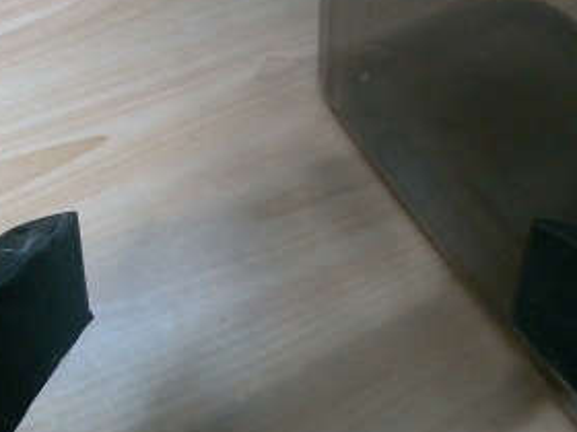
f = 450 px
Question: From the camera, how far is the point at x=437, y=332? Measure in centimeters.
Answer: Depth: 13.4 cm.

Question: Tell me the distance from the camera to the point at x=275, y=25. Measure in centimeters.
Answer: Maybe 19.4 cm.

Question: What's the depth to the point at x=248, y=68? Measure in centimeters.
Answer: 18.1 cm.

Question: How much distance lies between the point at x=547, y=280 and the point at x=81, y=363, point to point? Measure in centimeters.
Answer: About 11.6 cm, straight-line.

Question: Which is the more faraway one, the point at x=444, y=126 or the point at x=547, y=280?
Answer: The point at x=444, y=126 is deeper.

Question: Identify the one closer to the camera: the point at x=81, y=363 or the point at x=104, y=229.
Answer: The point at x=81, y=363, by the look of it.

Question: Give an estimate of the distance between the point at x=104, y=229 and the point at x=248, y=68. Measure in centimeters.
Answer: approx 8.7 cm

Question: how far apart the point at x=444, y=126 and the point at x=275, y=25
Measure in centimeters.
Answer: Close to 8.4 cm.

